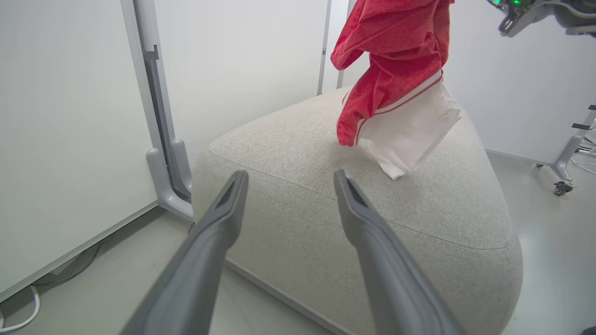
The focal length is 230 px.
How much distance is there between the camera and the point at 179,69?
624mm

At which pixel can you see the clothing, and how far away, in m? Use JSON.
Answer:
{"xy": [396, 56], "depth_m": 0.250}

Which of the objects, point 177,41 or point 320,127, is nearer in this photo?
point 320,127

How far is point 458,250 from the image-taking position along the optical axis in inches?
9.95

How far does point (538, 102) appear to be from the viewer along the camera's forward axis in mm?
1081

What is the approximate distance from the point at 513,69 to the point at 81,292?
5.983 ft

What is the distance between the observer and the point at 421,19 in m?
0.226

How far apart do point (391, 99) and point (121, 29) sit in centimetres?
58.3

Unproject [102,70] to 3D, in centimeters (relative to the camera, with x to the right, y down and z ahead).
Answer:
(-42.2, -19.8, 46.8)

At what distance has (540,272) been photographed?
0.613m

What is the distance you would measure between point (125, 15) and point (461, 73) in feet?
4.624

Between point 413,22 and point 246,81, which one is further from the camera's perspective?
point 246,81

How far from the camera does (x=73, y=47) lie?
413 mm

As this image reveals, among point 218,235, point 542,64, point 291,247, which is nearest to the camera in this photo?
point 218,235

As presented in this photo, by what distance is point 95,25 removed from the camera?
1.421 feet

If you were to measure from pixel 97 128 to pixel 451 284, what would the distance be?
2.299ft

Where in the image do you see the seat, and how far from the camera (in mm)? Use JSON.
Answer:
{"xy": [288, 223], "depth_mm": 338}

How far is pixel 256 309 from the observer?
495mm

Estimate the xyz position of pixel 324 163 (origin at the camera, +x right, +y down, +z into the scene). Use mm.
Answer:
(42, 3, 361)
